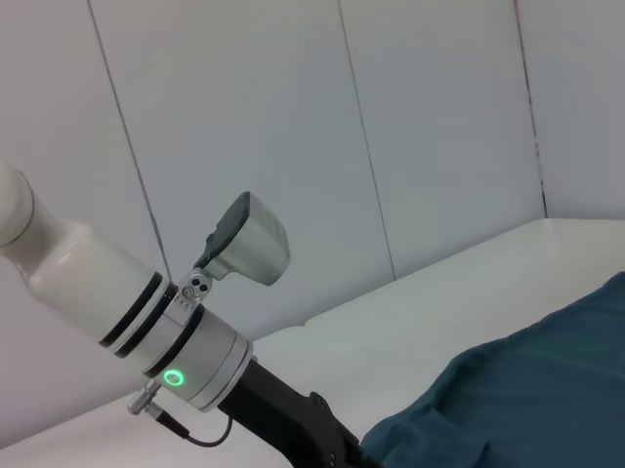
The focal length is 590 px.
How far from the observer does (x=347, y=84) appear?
983 mm

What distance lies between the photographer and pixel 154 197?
85.9 centimetres

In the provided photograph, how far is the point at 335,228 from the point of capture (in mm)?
1003

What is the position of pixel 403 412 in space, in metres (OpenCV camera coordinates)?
(0.087, 0.180, 0.602)

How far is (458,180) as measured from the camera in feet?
3.66

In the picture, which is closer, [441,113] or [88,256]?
[88,256]

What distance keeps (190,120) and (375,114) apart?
12.67 inches

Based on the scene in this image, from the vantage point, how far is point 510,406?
571 millimetres

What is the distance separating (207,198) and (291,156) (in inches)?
6.07

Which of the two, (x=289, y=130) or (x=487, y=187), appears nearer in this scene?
(x=289, y=130)

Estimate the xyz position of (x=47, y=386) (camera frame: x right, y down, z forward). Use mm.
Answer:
(-371, 207, 819)

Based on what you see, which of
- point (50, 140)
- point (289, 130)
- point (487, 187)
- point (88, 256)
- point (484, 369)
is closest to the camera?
point (88, 256)

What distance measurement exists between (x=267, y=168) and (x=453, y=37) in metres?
0.43

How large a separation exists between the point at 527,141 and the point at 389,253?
385 millimetres

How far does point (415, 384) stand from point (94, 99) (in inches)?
22.06

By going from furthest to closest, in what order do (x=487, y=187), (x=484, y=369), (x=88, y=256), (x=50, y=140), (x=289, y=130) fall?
(x=487, y=187) → (x=289, y=130) → (x=50, y=140) → (x=484, y=369) → (x=88, y=256)

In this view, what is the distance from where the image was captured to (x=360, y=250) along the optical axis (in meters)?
1.03

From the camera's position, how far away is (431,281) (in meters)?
1.01

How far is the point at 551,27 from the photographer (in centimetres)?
108.7

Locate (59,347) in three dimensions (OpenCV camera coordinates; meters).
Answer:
(-0.356, 0.154, 0.821)

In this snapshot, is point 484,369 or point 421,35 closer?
point 484,369

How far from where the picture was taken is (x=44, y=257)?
0.38 meters

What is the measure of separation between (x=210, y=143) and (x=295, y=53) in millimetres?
202
